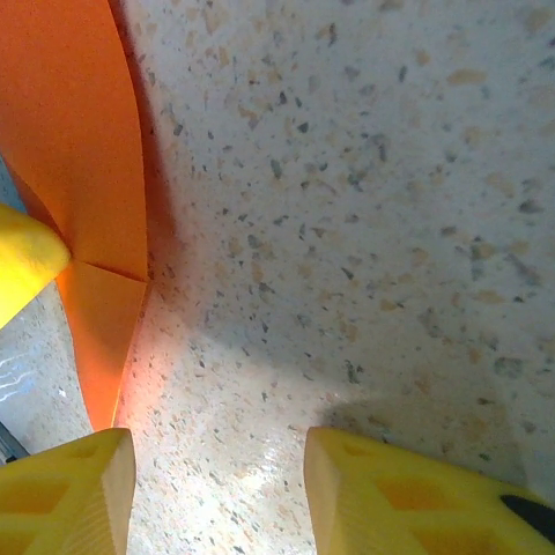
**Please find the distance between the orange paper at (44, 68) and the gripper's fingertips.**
10.7cm

